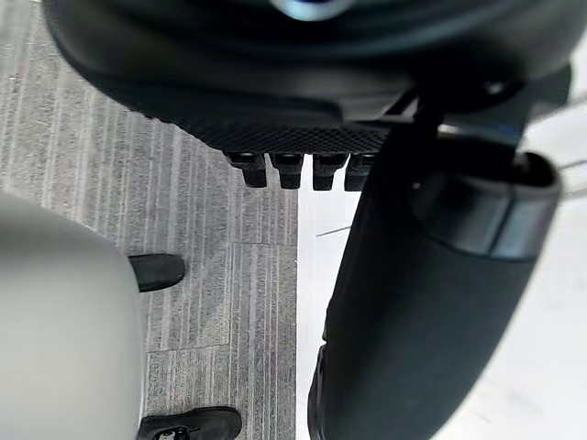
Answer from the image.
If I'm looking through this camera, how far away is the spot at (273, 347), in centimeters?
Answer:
The depth is 59.7 cm.
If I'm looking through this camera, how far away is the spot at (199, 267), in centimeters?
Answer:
The depth is 55.3 cm.
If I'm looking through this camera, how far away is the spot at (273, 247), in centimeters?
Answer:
The depth is 62.2 cm.
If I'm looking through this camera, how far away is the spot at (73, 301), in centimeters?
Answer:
The depth is 11.3 cm.
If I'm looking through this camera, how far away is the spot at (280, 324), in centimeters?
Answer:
The depth is 60.9 cm.
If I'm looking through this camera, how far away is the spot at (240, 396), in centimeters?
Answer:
The depth is 55.8 cm.
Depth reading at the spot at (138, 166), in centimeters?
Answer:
52.9 cm or so.
